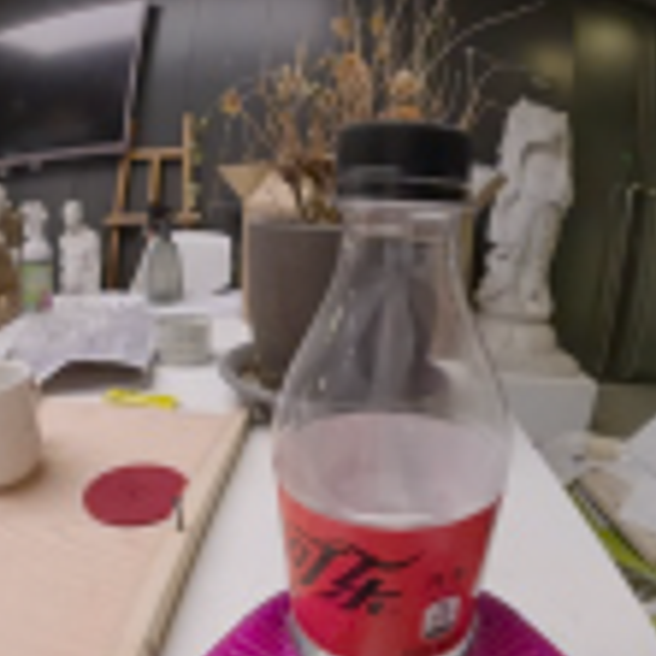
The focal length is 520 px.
* **the spot at (174, 274) depth value (millimeters):** 1029
* **distance from camera to the spot at (570, 67) (millimeters):** 2492
* **lens-to-spot at (505, 593) distance (millimeters):** 282
* **the spot at (517, 292) depth (millimeters):** 2247
